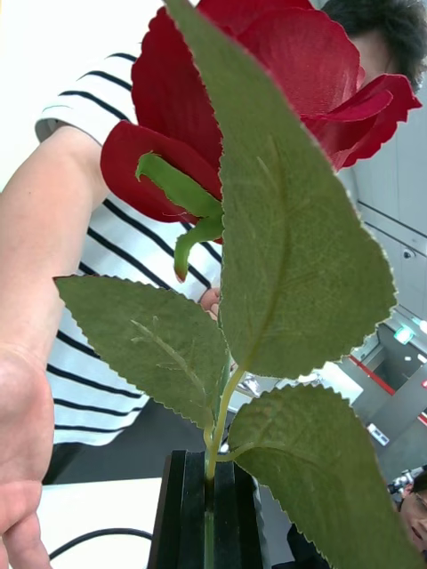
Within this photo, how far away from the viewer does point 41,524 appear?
1.670 ft

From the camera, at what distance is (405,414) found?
4715 millimetres

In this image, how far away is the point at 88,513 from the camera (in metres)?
0.590

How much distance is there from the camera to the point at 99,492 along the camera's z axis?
650 mm

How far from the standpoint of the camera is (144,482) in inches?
30.74

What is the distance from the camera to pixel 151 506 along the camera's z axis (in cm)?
73.4

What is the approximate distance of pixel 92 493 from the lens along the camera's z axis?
0.633 metres

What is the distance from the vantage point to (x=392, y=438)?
183.25 inches

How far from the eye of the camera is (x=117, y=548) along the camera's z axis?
0.579 m
